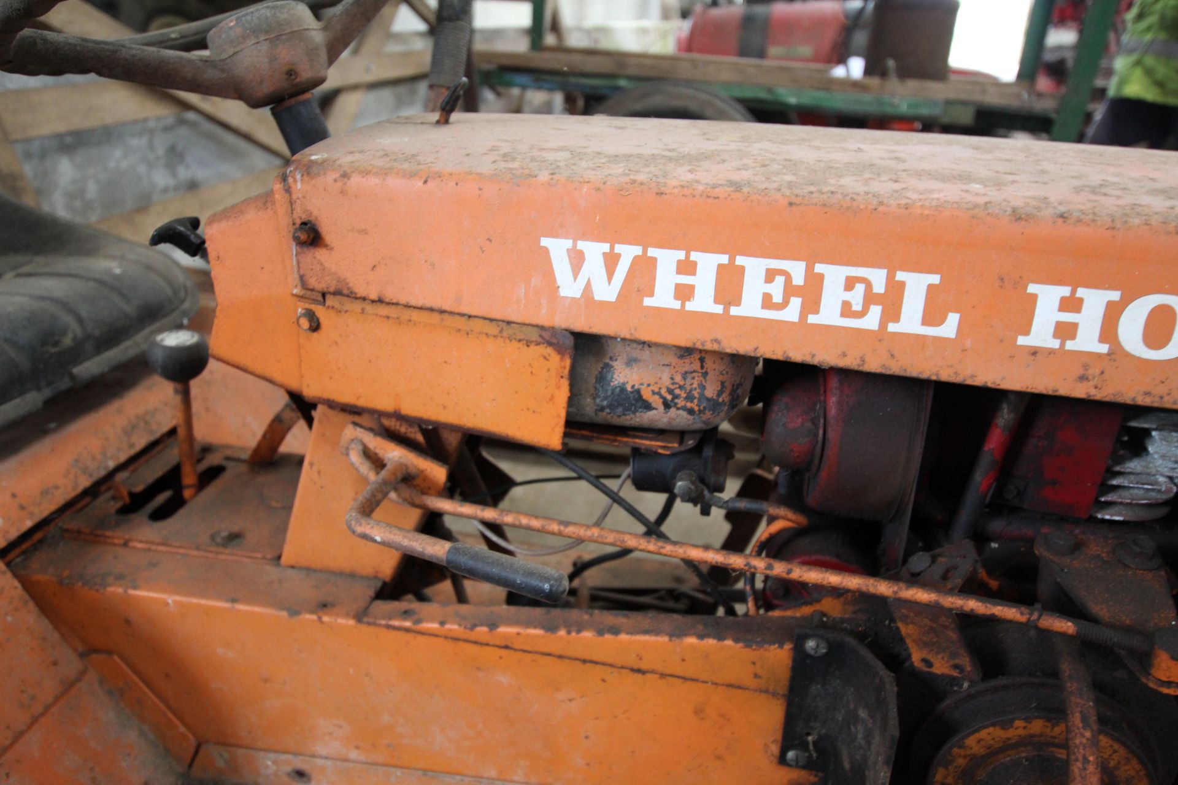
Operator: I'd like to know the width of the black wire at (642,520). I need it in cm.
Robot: 0.7 cm
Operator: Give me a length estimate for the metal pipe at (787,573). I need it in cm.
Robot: 50.1 cm
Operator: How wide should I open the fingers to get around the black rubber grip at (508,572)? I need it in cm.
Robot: 2.0 cm
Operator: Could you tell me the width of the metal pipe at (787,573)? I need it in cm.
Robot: 1.2 cm
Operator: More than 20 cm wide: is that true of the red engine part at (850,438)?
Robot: no
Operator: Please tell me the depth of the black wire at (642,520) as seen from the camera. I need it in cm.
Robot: 83.5 cm
